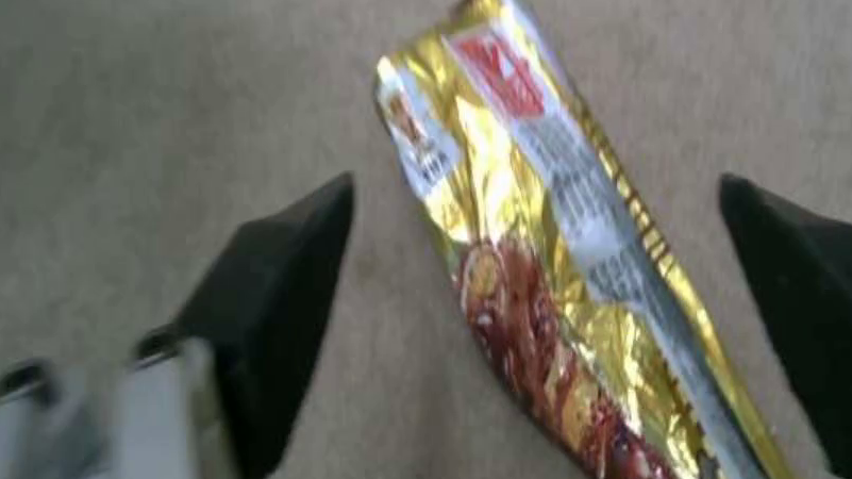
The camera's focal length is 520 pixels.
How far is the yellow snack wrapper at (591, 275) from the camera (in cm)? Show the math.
Actual span ≈ 6.1 cm
Edge pixels: (478, 342), (662, 235)
Apparent span = √((662 − 478)² + (342 − 235)²) = 213 px
Depth = focal length × actual span ÷ apparent span = 520 × 6.1 ÷ 213 = 14.9 cm
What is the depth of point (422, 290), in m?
0.173
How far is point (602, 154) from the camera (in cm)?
16.4
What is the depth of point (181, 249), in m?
0.159
